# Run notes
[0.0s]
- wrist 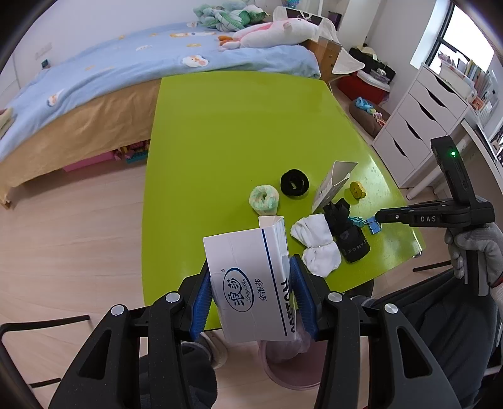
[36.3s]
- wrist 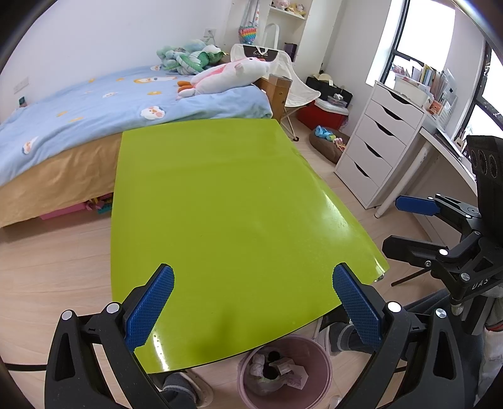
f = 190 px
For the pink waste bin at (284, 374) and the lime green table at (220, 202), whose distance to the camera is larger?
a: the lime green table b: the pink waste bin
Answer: b
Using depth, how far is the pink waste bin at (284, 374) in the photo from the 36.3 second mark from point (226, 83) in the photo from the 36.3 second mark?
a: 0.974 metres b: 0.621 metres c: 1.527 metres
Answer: a
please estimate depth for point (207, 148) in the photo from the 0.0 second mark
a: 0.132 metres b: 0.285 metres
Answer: b
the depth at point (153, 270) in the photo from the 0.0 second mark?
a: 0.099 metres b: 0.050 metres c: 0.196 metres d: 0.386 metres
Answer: c
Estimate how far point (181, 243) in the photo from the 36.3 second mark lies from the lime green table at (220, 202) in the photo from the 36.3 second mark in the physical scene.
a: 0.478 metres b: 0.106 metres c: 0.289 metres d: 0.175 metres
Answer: b
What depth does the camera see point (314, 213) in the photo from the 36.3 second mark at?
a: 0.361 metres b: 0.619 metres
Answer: a
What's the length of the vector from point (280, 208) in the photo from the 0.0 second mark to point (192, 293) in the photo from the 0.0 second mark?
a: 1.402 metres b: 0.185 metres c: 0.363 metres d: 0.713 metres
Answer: b
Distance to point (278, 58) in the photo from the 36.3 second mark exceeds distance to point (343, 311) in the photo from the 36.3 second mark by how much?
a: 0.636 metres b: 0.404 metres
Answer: a
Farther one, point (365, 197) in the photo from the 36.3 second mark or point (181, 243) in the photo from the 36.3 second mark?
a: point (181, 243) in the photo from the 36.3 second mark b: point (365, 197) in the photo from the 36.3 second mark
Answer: b
